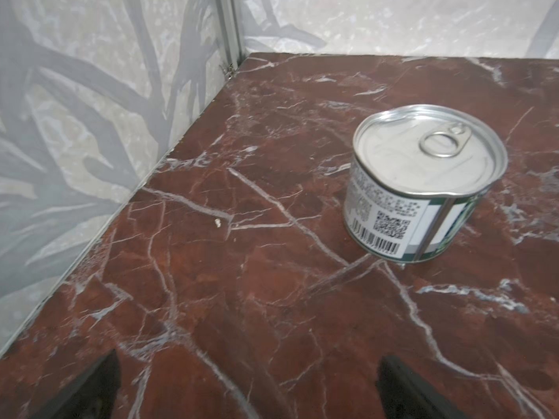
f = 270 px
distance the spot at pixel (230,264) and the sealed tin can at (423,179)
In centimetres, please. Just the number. 13.2
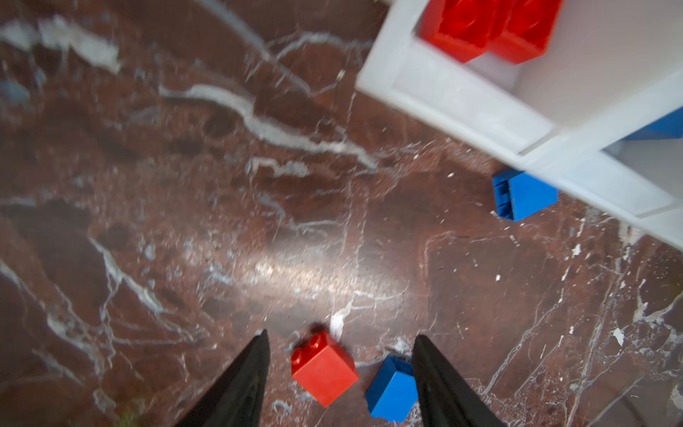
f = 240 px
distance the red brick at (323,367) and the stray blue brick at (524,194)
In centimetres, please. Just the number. 18.0
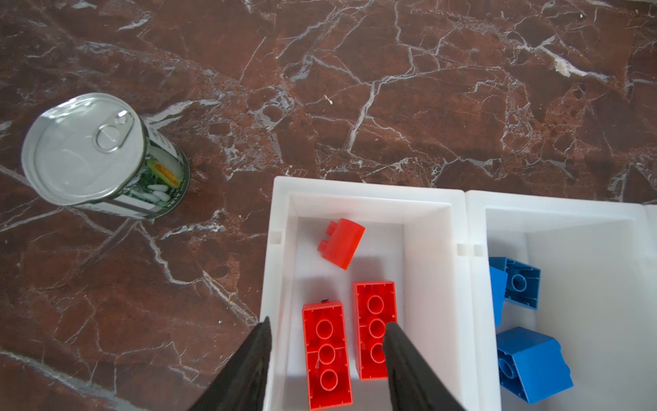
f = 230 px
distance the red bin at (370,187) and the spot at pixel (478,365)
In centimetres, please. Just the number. 10.9
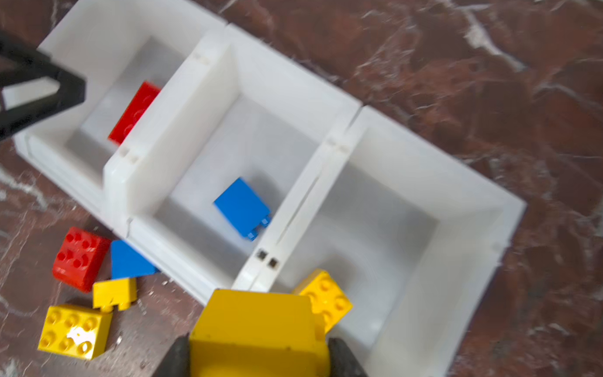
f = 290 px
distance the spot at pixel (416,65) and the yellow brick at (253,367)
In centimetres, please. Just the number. 32.4
